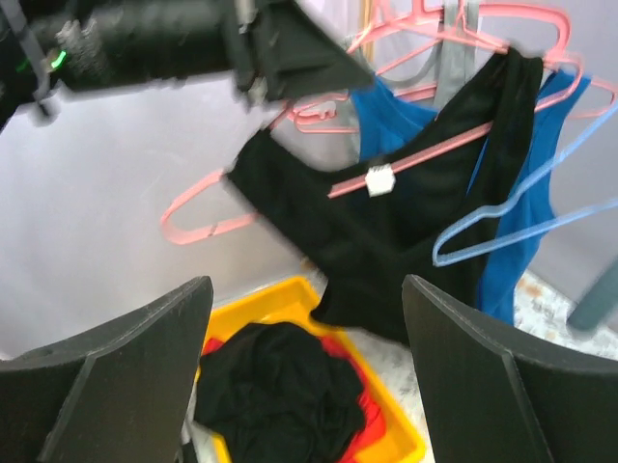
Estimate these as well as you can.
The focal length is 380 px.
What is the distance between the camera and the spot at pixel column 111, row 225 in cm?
around 64.0 cm
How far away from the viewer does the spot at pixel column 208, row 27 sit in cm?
around 22.0 cm
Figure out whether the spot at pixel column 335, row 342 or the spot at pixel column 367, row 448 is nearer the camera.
the spot at pixel column 367, row 448
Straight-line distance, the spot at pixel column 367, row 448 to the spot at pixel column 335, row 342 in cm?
around 15.8 cm
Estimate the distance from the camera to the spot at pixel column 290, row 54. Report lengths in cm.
around 24.2 cm
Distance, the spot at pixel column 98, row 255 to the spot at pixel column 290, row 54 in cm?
around 57.0 cm
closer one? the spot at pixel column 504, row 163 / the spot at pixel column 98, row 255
the spot at pixel column 504, row 163
